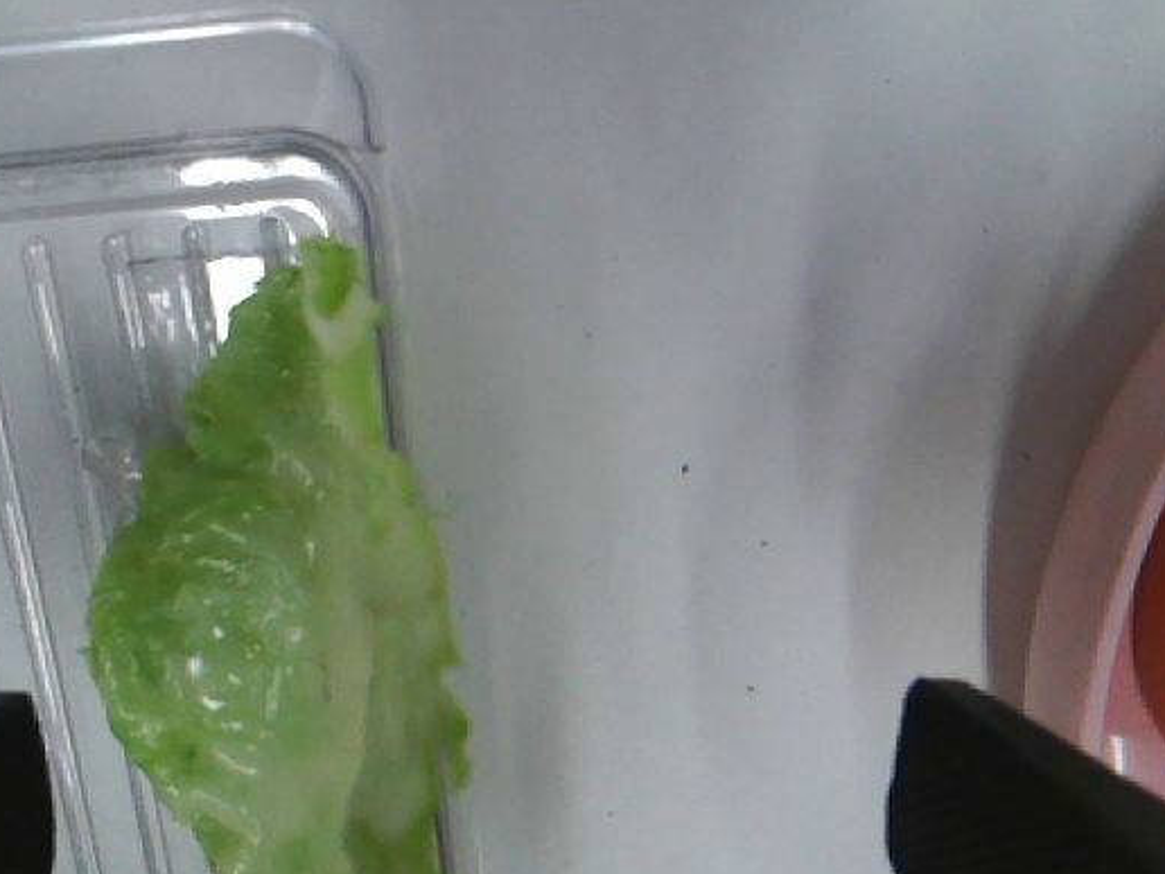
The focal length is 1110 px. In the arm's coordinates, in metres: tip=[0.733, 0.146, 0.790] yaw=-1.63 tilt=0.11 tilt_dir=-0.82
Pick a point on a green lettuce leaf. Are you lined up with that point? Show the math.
Green lettuce leaf: at (276, 651)
Spot straight below the gripper: (439, 588)
Offset right in the picture ≈ -0.024 m
Offset up in the picture ≈ -0.004 m
Picture right, in the arm's axes = (cos(yaw), sin(yaw)) = (cos(-1.63), sin(-1.63)) = (-0.059, -0.998)
Picture up, in the arm's axes = (-sin(yaw), cos(yaw)) = (0.998, -0.059)
Move = offset right × picture right + offset up × picture up = -0.024 × (-0.059, -0.998) + (-0.004) × (0.998, -0.059) = (-0.003, 0.024) m
Target = tip + move = (0.733, 0.146) + (-0.003, 0.024) = (0.730, 0.170) m
Distance to move = √((-0.003)² + 0.024²) = 0.024 m
Lined up (within 0.02 m)? 0.024 ≥ 0.02, so no
